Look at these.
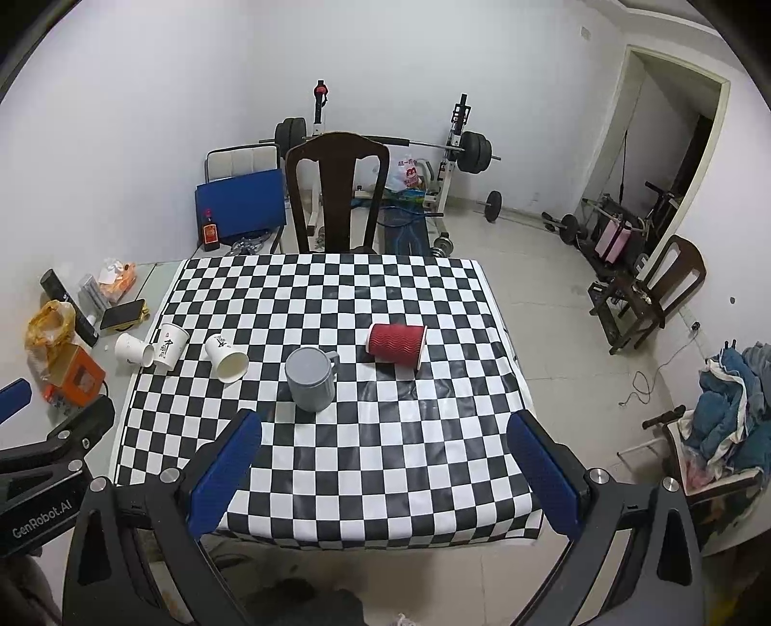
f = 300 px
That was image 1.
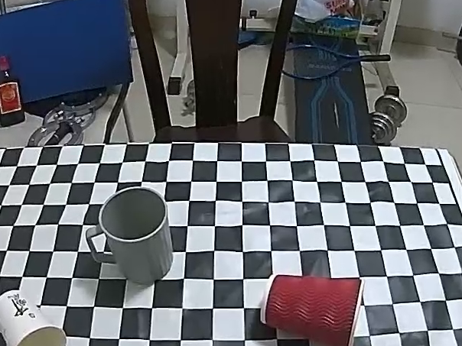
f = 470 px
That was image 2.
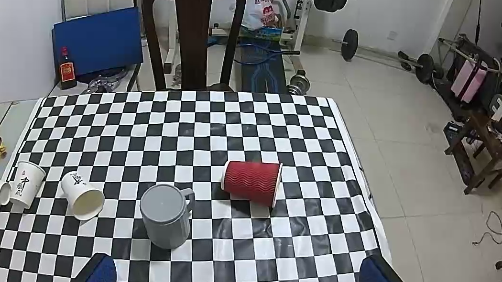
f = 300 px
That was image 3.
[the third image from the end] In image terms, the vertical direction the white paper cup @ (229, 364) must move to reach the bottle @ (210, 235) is up.
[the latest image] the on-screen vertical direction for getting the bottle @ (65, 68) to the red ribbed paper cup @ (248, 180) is down
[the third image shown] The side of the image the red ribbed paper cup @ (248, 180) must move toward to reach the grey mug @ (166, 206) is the left.
